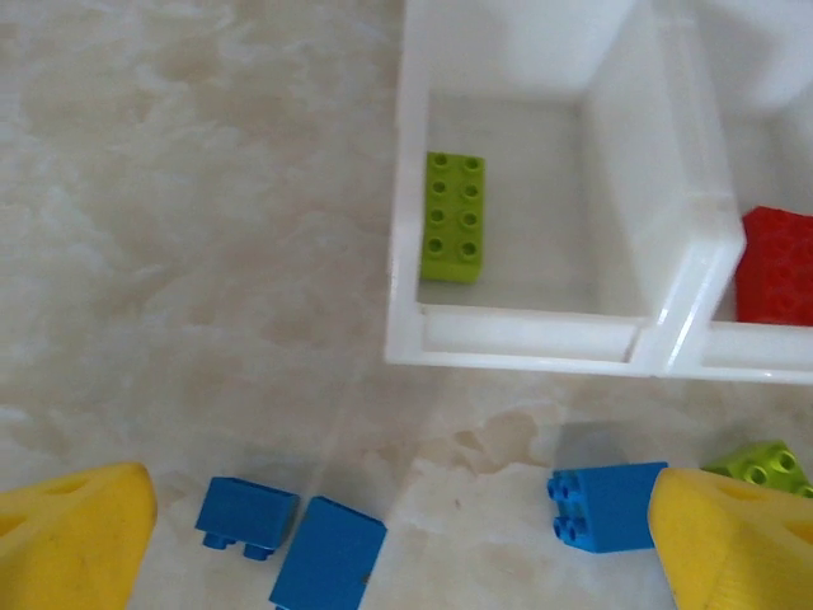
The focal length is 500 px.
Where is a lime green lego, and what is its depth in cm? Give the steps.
Location: (455, 177)
Opposite edges: (450, 281), (457, 155)
Apparent size = √((457 - 450)² + (281 - 155)²) = 126 px
Actual size ≈ 6.5 cm
Depth = focal length × actual size / apparent size = 500 × 6.5 / 126 = 25.8 cm
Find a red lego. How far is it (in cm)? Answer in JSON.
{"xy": [775, 272], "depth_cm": 25.0}
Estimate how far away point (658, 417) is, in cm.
24.3
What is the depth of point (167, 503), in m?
0.214
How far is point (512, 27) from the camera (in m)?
0.250
